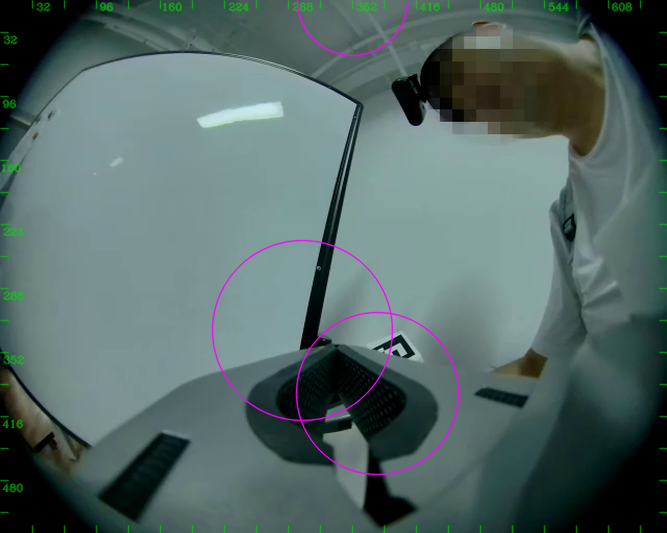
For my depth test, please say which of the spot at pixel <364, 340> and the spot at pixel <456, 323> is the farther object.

I'd go with the spot at pixel <364, 340>.

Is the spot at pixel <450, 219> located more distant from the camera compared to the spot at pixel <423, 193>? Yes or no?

No.

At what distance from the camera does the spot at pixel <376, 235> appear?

The spot at pixel <376, 235> sits about 699 mm away.

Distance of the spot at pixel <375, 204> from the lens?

Depth: 747 mm.

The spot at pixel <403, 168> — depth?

Estimated at 702 mm.

